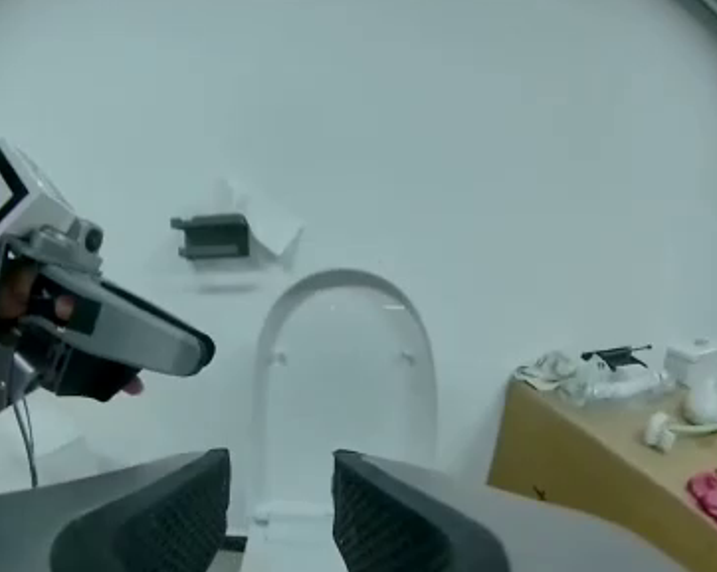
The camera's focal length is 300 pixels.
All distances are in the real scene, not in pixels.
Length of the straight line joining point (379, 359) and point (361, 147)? 51.8 centimeters
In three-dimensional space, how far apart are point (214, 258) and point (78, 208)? 47.2 centimeters
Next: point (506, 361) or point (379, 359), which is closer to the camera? Point (379, 359)
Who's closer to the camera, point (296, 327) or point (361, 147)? Point (296, 327)
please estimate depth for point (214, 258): 69.4 centimeters
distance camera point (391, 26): 72.0 centimeters
